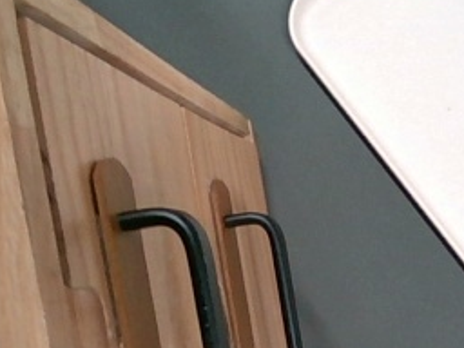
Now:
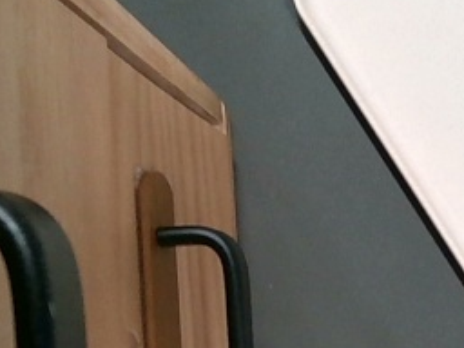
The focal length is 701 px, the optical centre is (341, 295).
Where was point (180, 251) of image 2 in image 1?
[238, 229]
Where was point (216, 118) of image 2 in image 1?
[245, 132]
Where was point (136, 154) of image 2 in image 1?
[206, 171]
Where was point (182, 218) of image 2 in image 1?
[235, 207]
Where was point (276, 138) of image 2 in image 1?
[289, 141]
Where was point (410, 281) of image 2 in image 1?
[396, 235]
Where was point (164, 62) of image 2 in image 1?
[211, 105]
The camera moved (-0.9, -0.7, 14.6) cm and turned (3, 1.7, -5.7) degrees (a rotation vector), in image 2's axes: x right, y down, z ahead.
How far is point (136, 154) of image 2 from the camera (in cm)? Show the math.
Same point in image 1: (206, 171)
Lens distortion: small
Corrected for the turn = (206, 171) rotated by (-3, -1.7, 5.7) degrees = (197, 194)
Shift in x = 197 - 136 = 61 px
Pixels from centre = 197 - 341 = -144 px
Depth = (focal length * move right - pixels from centre * move ahead) / shift = (701 * (-0.9) - (-144) * 14.6) / 61 = (-630.9 - (-2102.4)) / 61 = 1471.5 / 61 = 24.1 cm
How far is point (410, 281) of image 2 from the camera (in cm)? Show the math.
Same point in image 1: (396, 235)
Lens distortion: small
Corrected for the turn = (396, 235) rotated by (-3, -1.7, 5.7) degrees = (379, 277)
Shift in x = 379 - 410 = -31 px
Pixels from centre = 379 - 341 = 38 px
Depth = (focal length * move right - pixels from centre * move ahead) / shift = (701 * (-0.9) - 38 * 14.6) / (-31) = (-630.9 - 554.8) / (-31) = -1185.7 / (-31) = 38.2 cm
